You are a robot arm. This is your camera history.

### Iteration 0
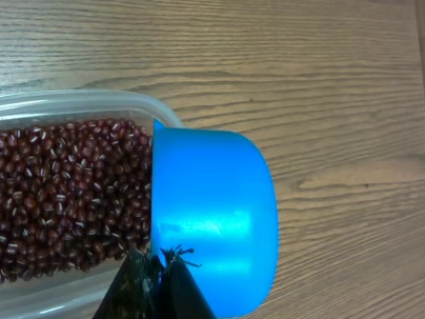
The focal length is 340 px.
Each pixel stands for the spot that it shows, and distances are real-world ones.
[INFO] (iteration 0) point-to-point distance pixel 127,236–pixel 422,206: 43.3 cm

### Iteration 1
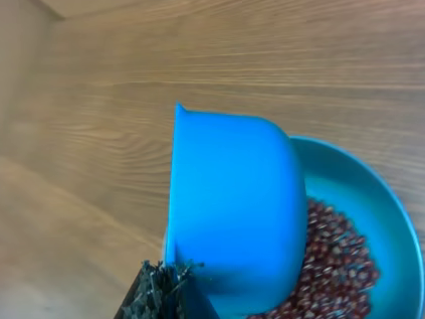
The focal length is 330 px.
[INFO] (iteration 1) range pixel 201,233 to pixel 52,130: 63.0 cm
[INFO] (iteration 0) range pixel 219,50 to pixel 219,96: 4.2 cm

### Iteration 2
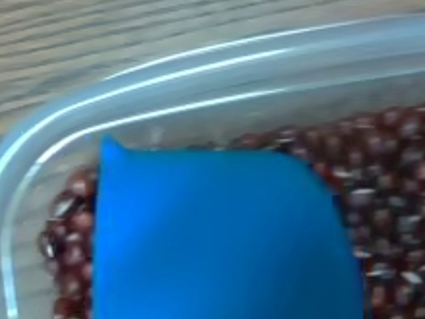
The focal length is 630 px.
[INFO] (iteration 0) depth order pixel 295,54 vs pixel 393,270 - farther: Pixel 393,270

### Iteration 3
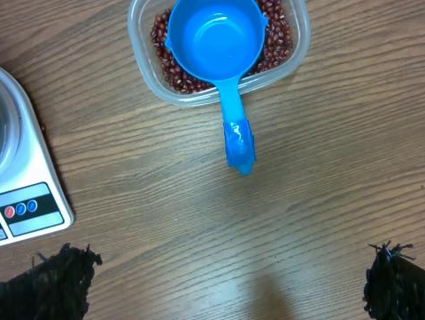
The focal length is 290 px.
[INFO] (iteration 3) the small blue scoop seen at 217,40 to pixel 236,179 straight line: 15.8 cm
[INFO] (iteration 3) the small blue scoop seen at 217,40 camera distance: 29.3 cm
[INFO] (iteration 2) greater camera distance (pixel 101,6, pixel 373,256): Pixel 101,6
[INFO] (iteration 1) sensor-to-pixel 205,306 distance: 6.8 cm
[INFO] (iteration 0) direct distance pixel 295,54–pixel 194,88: 13.0 cm
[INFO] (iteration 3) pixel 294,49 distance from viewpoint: 25.8 cm
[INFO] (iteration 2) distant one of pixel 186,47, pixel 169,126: Pixel 186,47
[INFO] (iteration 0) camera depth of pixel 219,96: 31.7 cm
